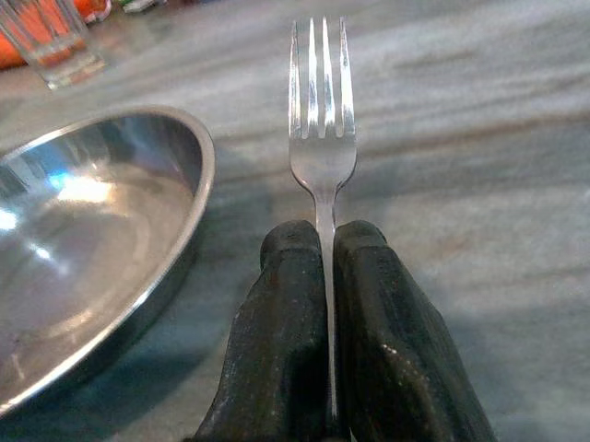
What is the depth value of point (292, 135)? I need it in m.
About 0.143 metres from the camera.
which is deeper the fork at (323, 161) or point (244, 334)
It would be the fork at (323, 161).
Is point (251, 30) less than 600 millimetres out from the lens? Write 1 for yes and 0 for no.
1
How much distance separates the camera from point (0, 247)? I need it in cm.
17.2 centimetres, roughly.
